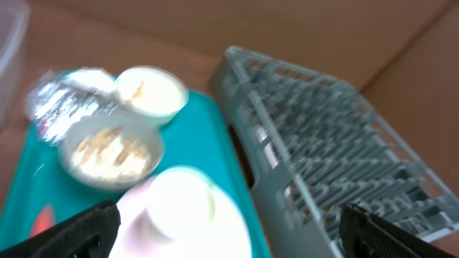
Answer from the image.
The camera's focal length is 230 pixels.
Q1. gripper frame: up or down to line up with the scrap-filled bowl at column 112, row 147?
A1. Down

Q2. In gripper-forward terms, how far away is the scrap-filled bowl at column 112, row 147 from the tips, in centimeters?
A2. 22 centimeters

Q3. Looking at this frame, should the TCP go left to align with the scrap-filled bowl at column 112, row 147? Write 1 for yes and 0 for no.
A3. 1

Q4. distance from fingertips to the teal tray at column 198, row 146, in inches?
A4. 13 inches

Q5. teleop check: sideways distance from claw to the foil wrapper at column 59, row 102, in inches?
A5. Left by 9 inches

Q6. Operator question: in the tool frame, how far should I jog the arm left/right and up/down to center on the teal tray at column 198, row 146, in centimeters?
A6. Left by 6 centimeters, down by 14 centimeters

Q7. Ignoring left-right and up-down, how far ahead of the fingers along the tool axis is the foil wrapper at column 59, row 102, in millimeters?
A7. 229 millimeters

